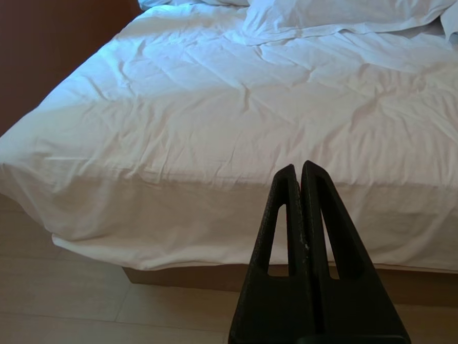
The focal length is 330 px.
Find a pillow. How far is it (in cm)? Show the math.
Position in the image: (281, 19)
Edges: (244, 22), (430, 22)
Size in the image = 430 − 244 = 186 px
Actual size ≈ 60.2 cm
Distance from the camera = focal length × actual size / size in the image = 330 × 60.2 / 186 = 106.8 cm
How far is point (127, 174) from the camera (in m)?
0.672
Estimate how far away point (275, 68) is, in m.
0.926
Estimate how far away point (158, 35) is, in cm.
112.3
